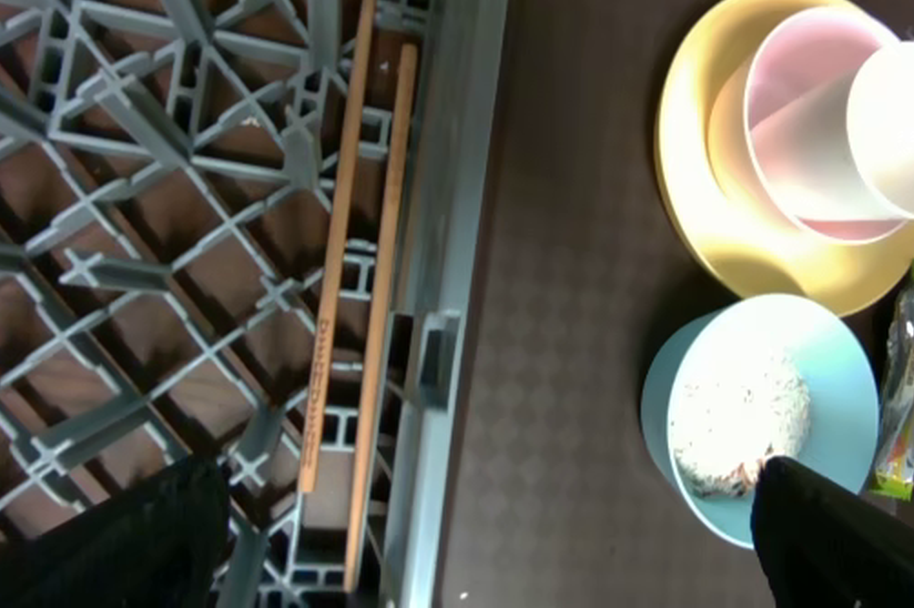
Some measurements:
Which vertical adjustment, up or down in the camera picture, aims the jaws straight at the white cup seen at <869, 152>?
Shift up, then it points at the white cup seen at <869, 152>.
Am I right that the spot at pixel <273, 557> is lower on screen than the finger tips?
Yes.
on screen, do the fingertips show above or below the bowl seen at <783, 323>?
In the frame, the fingertips are below the bowl seen at <783, 323>.
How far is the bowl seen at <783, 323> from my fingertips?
Around 252 millimeters to the bowl seen at <783, 323>.
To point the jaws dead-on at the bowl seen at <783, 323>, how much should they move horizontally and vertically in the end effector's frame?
To line the gripper up with the bowl seen at <783, 323> in its own frame, it should move 151 millimeters to the right and 77 millimeters down.
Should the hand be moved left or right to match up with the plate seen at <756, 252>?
I'd say right.
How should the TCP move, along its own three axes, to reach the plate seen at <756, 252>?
The hand-frame displacement from the fingertips to the plate seen at <756, 252> is 149 millimeters to the right, 56 millimeters down and 228 millimeters forward.
